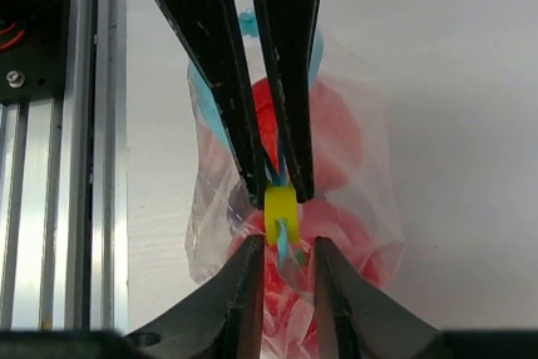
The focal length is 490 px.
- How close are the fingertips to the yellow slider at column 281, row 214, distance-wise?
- 2.4 cm.
